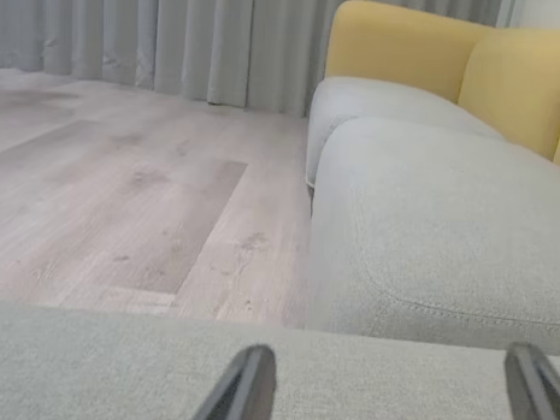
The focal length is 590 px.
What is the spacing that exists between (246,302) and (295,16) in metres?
2.589

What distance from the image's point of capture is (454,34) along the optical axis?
2.585 meters

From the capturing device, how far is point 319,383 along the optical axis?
298 millimetres

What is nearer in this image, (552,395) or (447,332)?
(552,395)

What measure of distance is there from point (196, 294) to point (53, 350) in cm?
92.3

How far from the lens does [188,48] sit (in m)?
3.541

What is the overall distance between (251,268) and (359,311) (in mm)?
844

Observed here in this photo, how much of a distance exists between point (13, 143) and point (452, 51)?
1725 millimetres

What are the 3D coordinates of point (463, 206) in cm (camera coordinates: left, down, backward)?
(-23.5, -0.6, -74.8)

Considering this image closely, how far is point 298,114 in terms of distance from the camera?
11.849 feet

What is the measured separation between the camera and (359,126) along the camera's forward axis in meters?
1.368

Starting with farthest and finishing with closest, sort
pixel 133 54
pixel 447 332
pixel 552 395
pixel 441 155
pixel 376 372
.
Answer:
1. pixel 133 54
2. pixel 441 155
3. pixel 447 332
4. pixel 376 372
5. pixel 552 395

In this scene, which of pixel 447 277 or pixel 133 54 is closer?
pixel 447 277

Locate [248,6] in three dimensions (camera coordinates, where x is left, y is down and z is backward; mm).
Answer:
(147, -1076, -3473)

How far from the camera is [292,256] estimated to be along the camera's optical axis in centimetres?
149.1

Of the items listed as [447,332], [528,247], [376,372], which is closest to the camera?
[376,372]

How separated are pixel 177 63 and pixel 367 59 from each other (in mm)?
1313

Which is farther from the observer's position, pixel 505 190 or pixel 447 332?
pixel 505 190

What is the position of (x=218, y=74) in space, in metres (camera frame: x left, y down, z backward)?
(0.321, -0.738, -3.567)

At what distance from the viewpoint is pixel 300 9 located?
348.0cm

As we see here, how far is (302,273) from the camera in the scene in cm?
139.8

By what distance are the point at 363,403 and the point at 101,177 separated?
1.721m

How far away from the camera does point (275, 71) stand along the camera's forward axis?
3.566 m
